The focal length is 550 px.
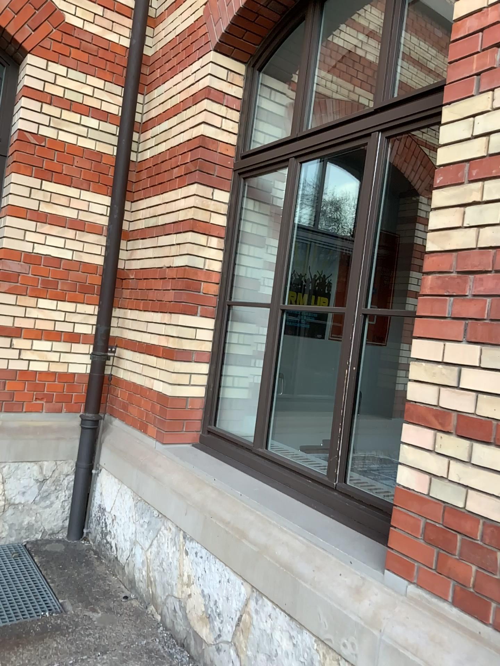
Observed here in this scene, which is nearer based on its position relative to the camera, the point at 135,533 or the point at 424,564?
the point at 424,564

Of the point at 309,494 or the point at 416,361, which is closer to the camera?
the point at 416,361

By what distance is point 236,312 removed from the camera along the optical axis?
3.54m

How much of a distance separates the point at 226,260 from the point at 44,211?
4.35 feet

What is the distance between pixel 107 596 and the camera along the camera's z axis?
3025 mm

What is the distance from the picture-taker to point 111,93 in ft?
12.7

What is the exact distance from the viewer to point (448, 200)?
1783 millimetres

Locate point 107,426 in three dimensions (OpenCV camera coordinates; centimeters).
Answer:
(-97, 69, 377)

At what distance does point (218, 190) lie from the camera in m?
3.32

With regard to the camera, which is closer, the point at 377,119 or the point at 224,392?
the point at 377,119

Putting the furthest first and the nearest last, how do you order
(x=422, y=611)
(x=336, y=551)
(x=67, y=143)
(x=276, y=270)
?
(x=67, y=143)
(x=276, y=270)
(x=336, y=551)
(x=422, y=611)

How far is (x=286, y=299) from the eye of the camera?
285 centimetres

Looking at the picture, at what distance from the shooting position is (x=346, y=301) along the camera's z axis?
249 cm

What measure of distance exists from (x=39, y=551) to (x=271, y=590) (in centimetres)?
192

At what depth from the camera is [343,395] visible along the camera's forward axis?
243 centimetres

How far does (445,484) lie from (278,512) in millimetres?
884

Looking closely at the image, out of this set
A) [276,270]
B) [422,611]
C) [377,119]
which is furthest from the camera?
[276,270]

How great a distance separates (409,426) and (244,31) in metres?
2.55

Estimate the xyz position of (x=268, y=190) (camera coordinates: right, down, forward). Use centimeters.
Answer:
(12, -88, 357)

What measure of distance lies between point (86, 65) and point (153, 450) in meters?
2.62

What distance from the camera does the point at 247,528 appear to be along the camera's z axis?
94.0 inches

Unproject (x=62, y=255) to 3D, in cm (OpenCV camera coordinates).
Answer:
(-127, -48, 378)

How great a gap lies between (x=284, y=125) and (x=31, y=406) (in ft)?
8.24
